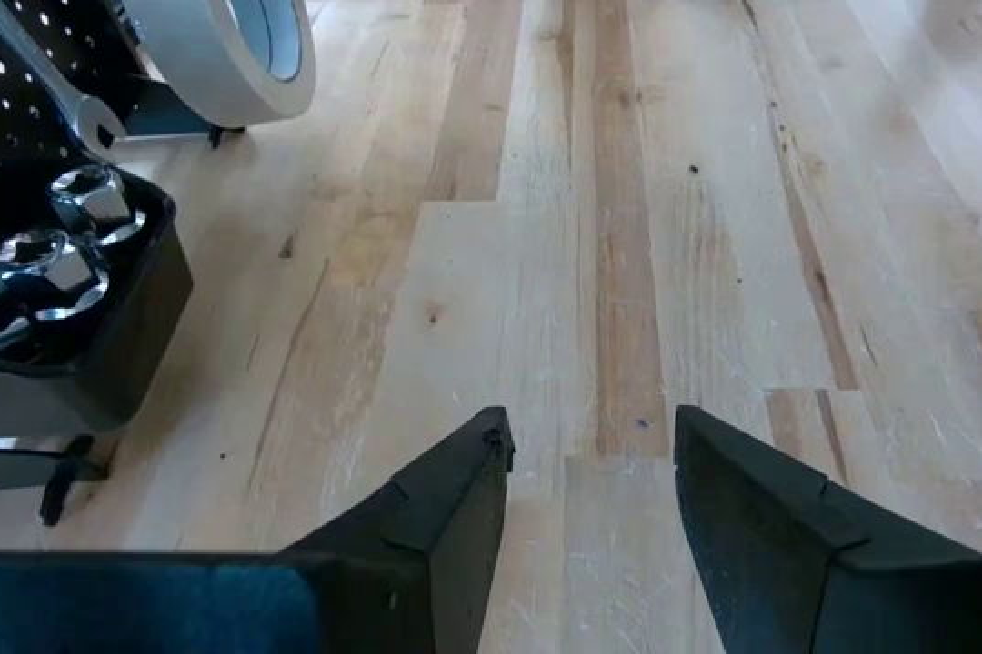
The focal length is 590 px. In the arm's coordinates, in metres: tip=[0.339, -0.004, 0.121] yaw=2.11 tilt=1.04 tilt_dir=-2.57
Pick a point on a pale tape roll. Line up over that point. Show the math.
Pale tape roll: at (235, 62)
Going straight down, the gripper lands at: (596, 617)
Error right in the picture ≈ -0.154 m
Error up in the picture ≈ 0.213 m
Picture right, in the arm's axes = (cos(yaw), sin(yaw)) = (cos(2.11), sin(2.11)) = (-0.513, 0.858)
Picture up, in the arm's axes = (-sin(yaw), cos(yaw)) = (-0.858, -0.513)
Move = error right × picture right + error up × picture up = -0.154 × (-0.513, 0.858) + 0.213 × (-0.858, -0.513) = (-0.104, -0.241) m
Goal = tip + move = (0.339, -0.004) + (-0.104, -0.241) = (0.235, -0.245) m
Distance to move = √((-0.104)² + (-0.241)²) = 0.262 m
Already lined up (within 0.02 m)? 0.262 ≥ 0.02, so no
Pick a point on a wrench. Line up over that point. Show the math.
Wrench: at (86, 111)
Going straight down, the gripper lands at: (596, 617)
Error right in the picture ≈ -0.208 m
Error up in the picture ≈ 0.177 m
Picture right, in the arm's axes = (cos(yaw), sin(yaw)) = (cos(2.11), sin(2.11)) = (-0.513, 0.858)
Picture up, in the arm's axes = (-sin(yaw), cos(yaw)) = (-0.858, -0.513)
Move = error right × picture right + error up × picture up = -0.208 × (-0.513, 0.858) + 0.177 × (-0.858, -0.513) = (-0.045, -0.269) m
Goal = tip + move = (0.339, -0.004) + (-0.045, -0.269) = (0.294, -0.273) m
Distance to move = √((-0.045)² + (-0.269)²) = 0.273 m
Already lined up (within 0.02 m)? 0.273 ≥ 0.02, so no
